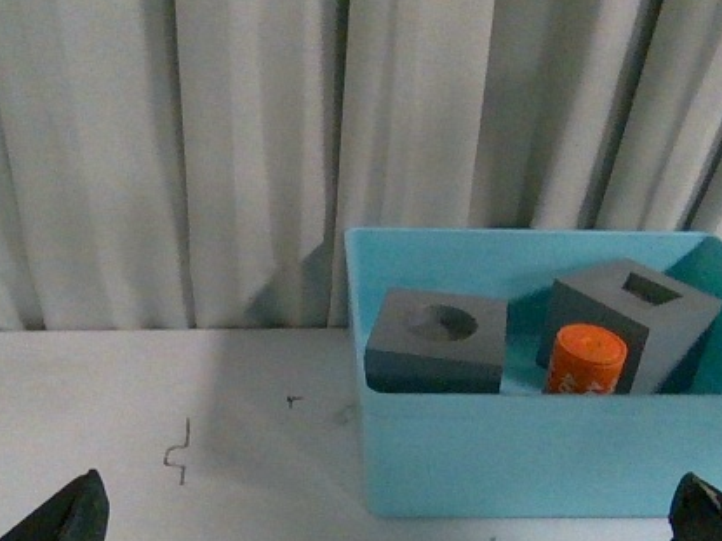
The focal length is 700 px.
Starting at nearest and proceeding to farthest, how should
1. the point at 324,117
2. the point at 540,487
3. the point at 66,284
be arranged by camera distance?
the point at 540,487
the point at 324,117
the point at 66,284

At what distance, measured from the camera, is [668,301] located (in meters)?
0.532

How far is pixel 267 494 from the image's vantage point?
0.444 metres

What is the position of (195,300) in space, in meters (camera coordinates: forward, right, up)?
(0.612, -0.148, -0.027)

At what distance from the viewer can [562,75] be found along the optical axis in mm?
558

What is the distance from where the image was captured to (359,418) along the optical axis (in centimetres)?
41.9

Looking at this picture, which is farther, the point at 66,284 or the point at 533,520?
the point at 66,284

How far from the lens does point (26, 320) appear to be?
612 millimetres

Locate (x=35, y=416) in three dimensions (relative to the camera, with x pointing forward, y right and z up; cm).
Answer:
(50.2, -24.7, -11.0)

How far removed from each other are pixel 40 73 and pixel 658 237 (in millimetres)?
504

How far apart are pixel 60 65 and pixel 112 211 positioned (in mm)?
118

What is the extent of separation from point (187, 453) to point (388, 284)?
0.226m

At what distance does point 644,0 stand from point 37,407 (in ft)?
1.793

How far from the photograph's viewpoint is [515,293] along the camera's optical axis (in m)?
0.616

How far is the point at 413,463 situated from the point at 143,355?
28.3cm

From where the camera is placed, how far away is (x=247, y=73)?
0.508m

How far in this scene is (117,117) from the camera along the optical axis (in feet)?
1.709

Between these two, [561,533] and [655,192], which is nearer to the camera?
[561,533]

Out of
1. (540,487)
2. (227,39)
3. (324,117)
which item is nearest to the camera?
(540,487)

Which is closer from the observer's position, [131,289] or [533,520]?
[533,520]

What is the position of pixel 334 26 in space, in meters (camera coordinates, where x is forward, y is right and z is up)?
(0.511, -0.019, 0.172)

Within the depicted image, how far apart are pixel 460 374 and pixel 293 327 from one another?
0.226m

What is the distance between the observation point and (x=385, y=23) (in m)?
0.495
